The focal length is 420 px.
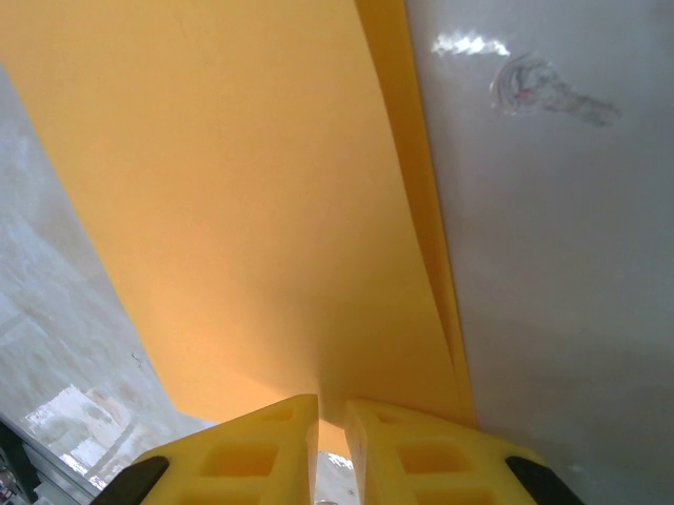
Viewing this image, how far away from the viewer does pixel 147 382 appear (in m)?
0.133

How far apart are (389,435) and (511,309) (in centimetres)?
2.9

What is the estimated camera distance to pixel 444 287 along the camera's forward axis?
6.3cm

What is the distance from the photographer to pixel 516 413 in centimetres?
6.8

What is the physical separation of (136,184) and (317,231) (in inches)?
1.87

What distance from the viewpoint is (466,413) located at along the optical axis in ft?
0.238

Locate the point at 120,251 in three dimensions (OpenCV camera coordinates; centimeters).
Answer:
(-5.7, -0.1, 10.8)

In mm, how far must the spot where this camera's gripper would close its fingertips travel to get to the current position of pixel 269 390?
18

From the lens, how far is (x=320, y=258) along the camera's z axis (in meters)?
0.073

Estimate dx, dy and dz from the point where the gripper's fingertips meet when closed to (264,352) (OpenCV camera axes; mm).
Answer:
(-17, -14, 0)

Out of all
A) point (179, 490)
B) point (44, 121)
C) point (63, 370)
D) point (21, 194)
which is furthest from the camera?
point (63, 370)

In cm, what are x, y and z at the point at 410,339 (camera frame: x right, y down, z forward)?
(1.2, 1.4, 7.1)

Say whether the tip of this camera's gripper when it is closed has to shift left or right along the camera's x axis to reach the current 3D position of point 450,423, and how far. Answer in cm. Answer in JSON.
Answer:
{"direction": "right", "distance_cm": 2.0}

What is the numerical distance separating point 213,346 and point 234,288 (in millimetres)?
23

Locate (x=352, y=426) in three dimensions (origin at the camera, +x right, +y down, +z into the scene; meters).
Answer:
(0.003, 0.034, 0.084)

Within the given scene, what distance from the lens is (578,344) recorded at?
58 mm

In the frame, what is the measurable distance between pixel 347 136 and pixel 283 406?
5.3 cm

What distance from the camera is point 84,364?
0.508ft

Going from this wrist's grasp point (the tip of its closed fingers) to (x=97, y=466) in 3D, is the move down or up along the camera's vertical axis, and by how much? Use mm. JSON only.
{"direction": "down", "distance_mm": 69}

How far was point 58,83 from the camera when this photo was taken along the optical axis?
90mm

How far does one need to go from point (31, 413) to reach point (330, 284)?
0.236 meters

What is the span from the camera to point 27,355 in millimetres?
185

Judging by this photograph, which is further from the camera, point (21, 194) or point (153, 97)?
point (21, 194)

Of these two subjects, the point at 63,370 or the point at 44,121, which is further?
the point at 63,370

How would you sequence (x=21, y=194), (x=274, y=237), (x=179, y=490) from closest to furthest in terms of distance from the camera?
(x=179, y=490)
(x=274, y=237)
(x=21, y=194)

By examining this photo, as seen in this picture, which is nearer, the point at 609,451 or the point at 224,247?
the point at 609,451

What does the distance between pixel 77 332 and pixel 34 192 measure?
53 mm
